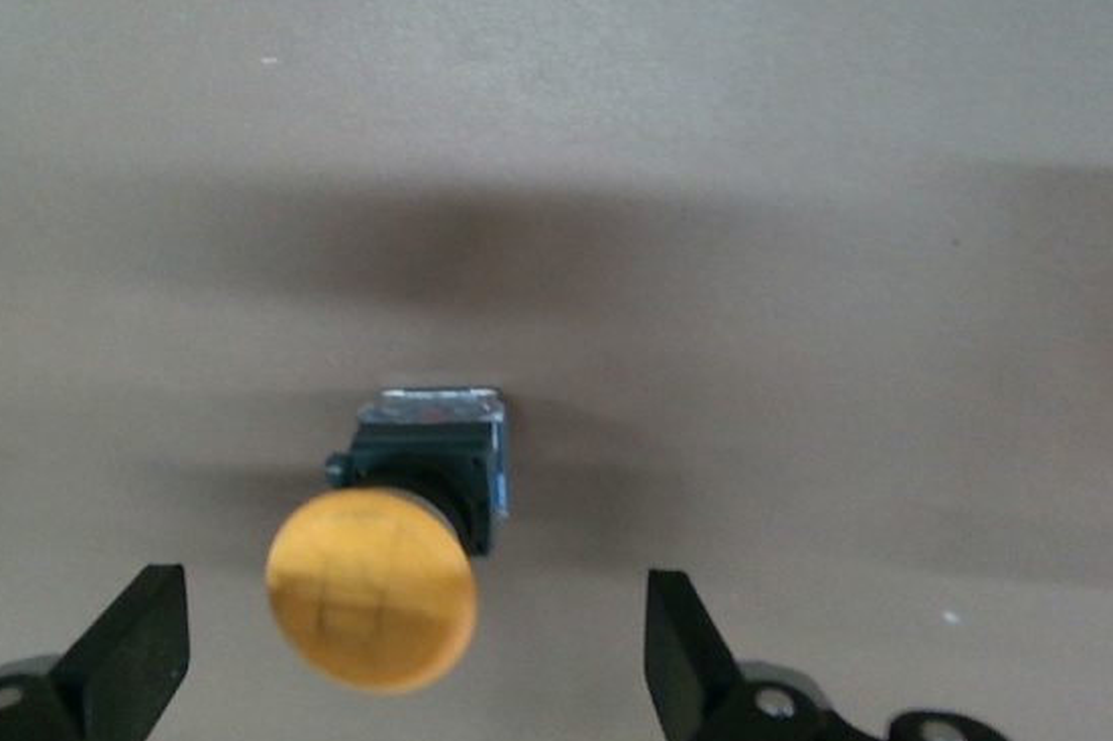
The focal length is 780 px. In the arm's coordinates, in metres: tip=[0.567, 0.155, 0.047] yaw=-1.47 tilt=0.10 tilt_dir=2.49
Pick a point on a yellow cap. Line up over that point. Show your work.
Yellow cap: pixel (370, 580)
Spot straight below the gripper: (424, 590)
Offset right in the image ≈ -0.005 m
Offset up in the image ≈ 0.017 m
Image right, in the arm's axes = (cos(yaw), sin(yaw)) = (cos(-1.47), sin(-1.47)) = (0.101, -0.995)
Image up, in the arm's axes = (-sin(yaw), cos(yaw)) = (0.995, 0.101)
Move = offset right × image right + offset up × image up = -0.005 × (0.101, -0.995) + 0.017 × (0.995, 0.101) = (0.016, 0.007) m
Target = tip + move = (0.567, 0.155) + (0.016, 0.007) = (0.583, 0.162) m
Distance to move = √(0.016² + 0.007²) = 0.017 m
Lined up to begin with (within 0.02 m)? 0.017 < 0.02, so yes
